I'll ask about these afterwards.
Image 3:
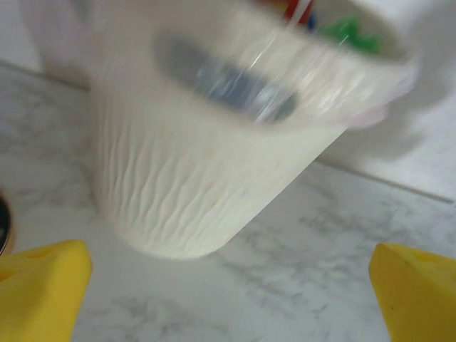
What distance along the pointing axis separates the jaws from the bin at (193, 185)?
12.1cm

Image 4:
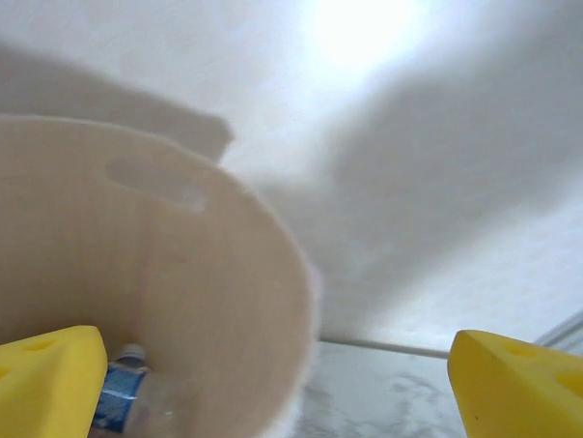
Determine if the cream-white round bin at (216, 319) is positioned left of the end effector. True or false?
true

